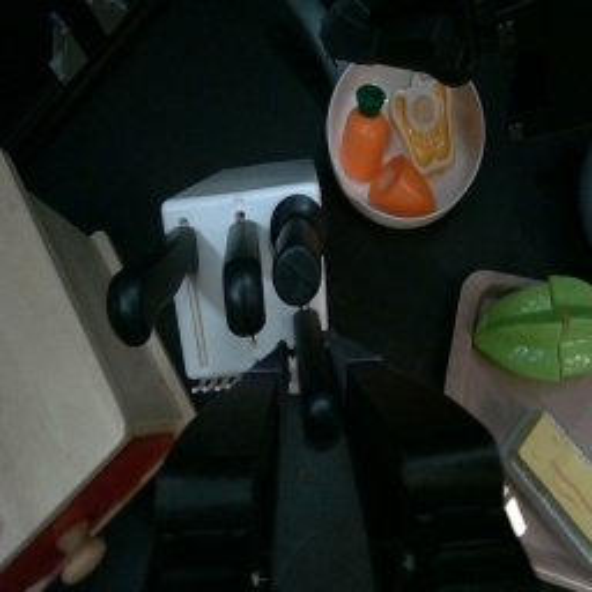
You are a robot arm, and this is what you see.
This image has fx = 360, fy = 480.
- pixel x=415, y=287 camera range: 28 cm.
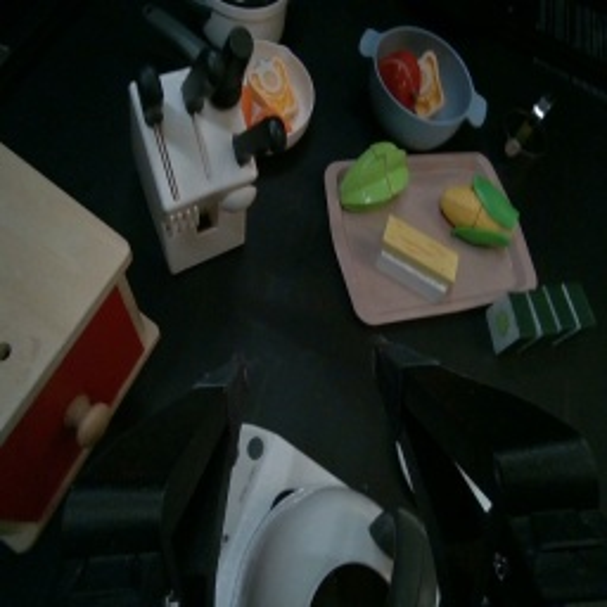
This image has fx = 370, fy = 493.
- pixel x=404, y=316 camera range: 35 cm.
